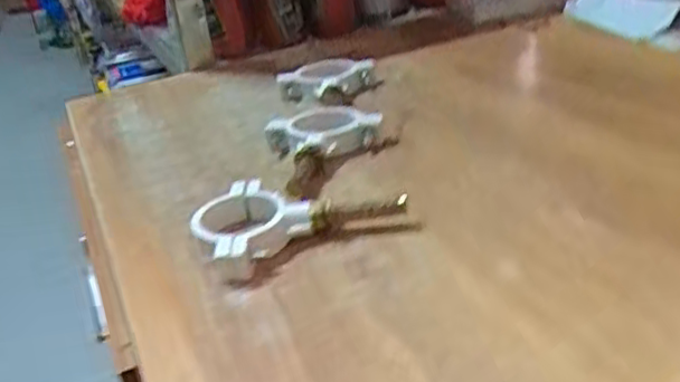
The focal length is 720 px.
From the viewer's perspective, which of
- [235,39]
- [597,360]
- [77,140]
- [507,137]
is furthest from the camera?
[235,39]

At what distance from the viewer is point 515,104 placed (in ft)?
1.934

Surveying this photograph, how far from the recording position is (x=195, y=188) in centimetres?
51.6

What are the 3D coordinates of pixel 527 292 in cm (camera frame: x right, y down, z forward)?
(9.2, 5.0, 35.1)

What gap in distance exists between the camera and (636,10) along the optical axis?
0.779 m

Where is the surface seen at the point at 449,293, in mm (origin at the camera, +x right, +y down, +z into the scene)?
(55, 51, 360)

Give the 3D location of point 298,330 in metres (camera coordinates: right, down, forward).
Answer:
(-0.021, 0.070, 0.359)

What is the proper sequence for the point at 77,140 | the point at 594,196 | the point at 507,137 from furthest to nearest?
the point at 77,140 > the point at 507,137 > the point at 594,196

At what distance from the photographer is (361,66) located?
65.4cm

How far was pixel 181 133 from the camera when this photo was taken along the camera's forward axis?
60.0 cm

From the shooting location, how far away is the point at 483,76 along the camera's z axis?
648mm

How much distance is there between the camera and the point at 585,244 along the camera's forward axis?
0.393 m

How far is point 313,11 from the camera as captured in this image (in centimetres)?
85.4

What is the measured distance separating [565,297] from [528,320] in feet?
0.078

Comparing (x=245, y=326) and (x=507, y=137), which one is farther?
(x=507, y=137)

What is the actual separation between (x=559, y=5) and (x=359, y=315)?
22.90 inches

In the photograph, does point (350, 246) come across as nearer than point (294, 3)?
Yes

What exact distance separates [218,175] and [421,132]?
0.505ft

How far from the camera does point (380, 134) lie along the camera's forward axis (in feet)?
1.767

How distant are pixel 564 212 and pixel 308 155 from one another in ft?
0.577

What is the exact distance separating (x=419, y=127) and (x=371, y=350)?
0.250 metres
